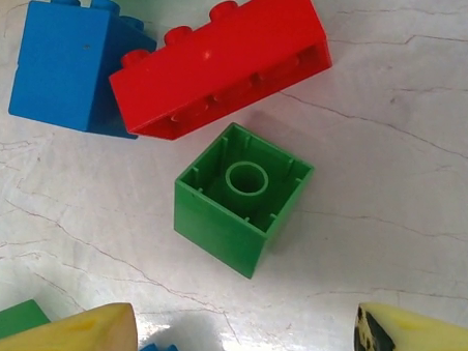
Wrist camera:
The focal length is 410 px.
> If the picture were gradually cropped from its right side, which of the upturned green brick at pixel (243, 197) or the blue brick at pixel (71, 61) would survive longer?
The blue brick
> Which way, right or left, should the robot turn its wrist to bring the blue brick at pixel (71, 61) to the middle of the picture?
Left
